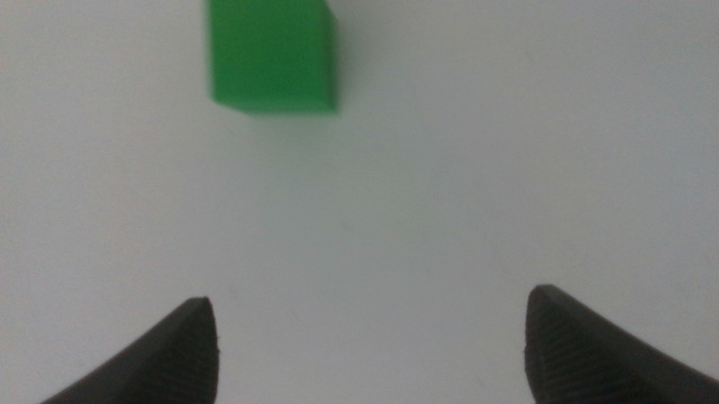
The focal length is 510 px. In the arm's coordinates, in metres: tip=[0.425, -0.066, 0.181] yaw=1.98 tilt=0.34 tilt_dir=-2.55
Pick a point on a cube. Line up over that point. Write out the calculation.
Cube: pixel (272, 54)
Spot straight below the gripper: (388, 251)
Offset right in the image ≈ -0.043 m
Offset up in the image ≈ 0.090 m
Image right, in the arm's axes = (cos(yaw), sin(yaw)) = (cos(1.98), sin(1.98)) = (-0.398, 0.917)
Image up, in the arm's axes = (-sin(yaw), cos(yaw)) = (-0.917, -0.398)
Move = offset right × image right + offset up × image up = -0.043 × (-0.398, 0.917) + 0.090 × (-0.917, -0.398) = (-0.065, -0.075) m
New position = tip + move = (0.425, -0.066) + (-0.065, -0.075) = (0.360, -0.141) m
Distance to move = √((-0.065)² + (-0.075)²) = 0.099 m
Lined up already (within 0.02 m)? 0.099 ≥ 0.02, so no
